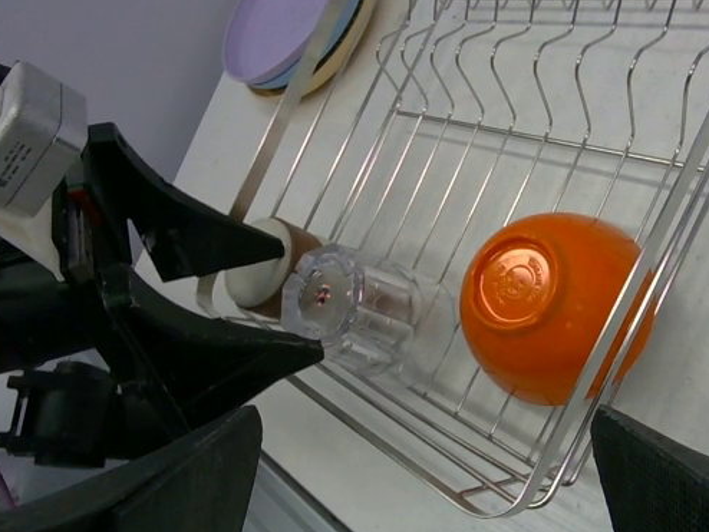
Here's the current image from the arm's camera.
(1) Hey, is the dish rack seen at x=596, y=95 within 180 millimetres of your fingertips right now? Yes or no?
Solution: No
(2) In the direction the gripper is pointing, how far off is the orange bowl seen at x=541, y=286, in mm? Number only.
Solution: 118
(3) side-to-side offset of the orange bowl from fingertips
Answer in mm.
Solution: 59 to the right
